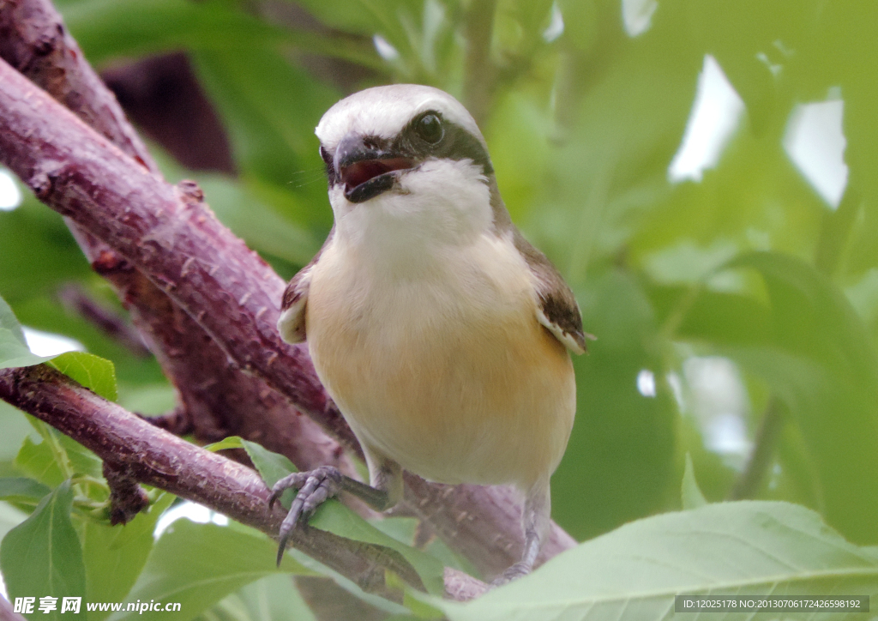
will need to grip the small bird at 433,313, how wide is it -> I'd say 5.7 cm.
